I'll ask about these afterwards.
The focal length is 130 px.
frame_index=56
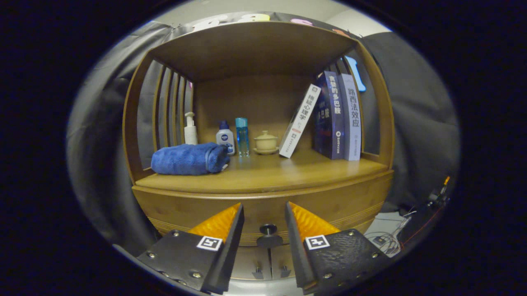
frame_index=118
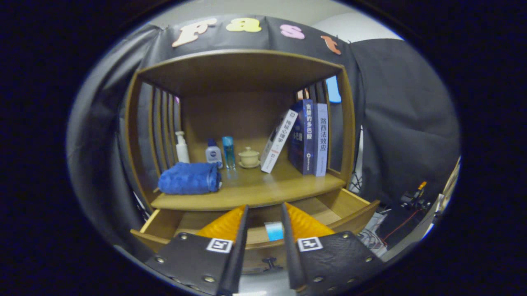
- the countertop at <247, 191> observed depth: 32.8cm
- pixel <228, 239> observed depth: 7.5cm
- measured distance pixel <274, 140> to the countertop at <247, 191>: 21.3cm
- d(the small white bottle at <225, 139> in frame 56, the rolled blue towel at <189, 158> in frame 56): 21.9cm
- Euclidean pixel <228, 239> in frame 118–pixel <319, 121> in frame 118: 38.1cm
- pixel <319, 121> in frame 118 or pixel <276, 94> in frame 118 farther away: pixel <276, 94> in frame 118
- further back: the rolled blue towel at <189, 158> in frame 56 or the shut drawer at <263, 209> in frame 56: the rolled blue towel
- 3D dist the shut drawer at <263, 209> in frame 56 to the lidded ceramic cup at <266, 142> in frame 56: 28.0cm
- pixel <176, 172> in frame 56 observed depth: 22.9cm
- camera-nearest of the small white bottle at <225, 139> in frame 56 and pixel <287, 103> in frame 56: the small white bottle at <225, 139> in frame 56
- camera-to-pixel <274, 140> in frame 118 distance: 44.3cm
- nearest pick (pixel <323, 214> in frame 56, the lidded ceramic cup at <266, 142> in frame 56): pixel <323, 214> in frame 56
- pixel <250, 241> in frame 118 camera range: 26.1cm
